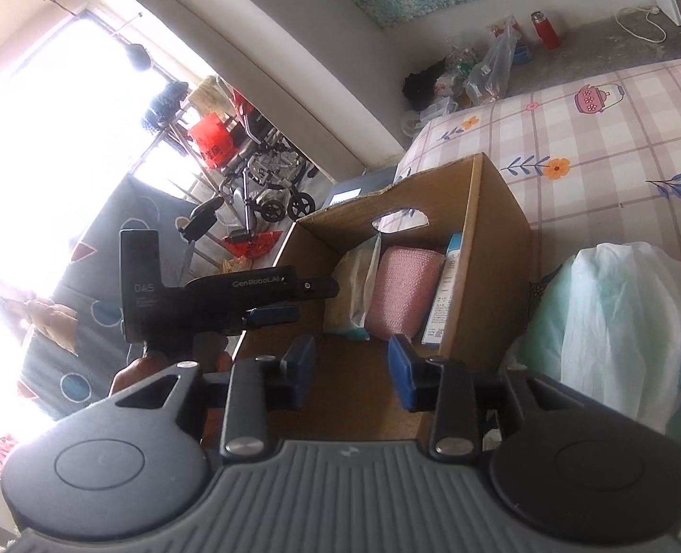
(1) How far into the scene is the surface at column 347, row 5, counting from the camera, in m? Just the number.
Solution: 1.432
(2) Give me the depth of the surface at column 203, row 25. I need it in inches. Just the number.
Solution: 48.4
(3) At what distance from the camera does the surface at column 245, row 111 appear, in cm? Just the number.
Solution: 170.7
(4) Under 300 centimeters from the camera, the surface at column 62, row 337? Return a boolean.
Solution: true
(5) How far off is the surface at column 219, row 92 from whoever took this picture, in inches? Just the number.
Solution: 93.4
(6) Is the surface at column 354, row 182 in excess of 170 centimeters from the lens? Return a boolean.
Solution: false
